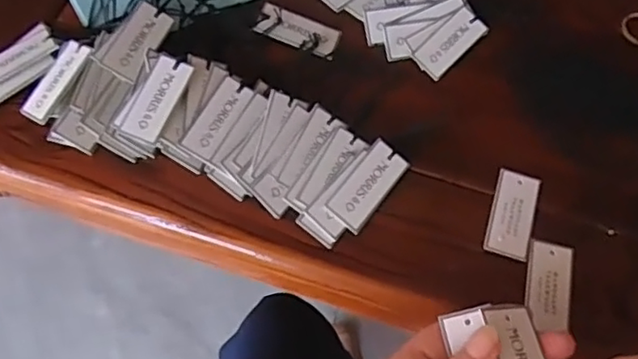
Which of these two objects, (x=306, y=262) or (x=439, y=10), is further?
(x=439, y=10)

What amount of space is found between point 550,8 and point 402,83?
140 millimetres

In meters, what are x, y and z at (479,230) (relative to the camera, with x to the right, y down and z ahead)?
(0.099, 0.031, 0.381)

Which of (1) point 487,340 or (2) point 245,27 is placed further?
(2) point 245,27

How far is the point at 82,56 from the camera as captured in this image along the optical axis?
15.87 inches

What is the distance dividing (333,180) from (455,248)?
0.086 meters

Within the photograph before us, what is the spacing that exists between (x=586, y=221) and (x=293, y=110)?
0.197 m

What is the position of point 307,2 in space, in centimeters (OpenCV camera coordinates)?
(-0.8, -13.2, 46.1)

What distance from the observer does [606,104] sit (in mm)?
436

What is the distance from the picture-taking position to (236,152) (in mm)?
381

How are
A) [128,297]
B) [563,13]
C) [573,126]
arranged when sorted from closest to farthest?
1. [573,126]
2. [563,13]
3. [128,297]

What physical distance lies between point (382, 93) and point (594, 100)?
0.153 m

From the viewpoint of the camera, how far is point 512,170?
39.9 cm

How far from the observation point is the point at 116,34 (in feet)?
1.349

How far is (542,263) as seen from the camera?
0.370m

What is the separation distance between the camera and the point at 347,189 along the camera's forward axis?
1.247 feet

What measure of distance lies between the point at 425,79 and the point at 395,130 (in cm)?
5.2

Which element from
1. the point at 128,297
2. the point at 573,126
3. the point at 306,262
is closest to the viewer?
the point at 306,262

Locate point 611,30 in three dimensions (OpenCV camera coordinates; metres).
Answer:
(0.221, -0.112, 0.465)

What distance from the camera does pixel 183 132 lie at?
0.385 metres

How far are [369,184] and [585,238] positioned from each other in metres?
0.138

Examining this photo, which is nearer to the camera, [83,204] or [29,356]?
[83,204]

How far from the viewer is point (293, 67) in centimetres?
42.0
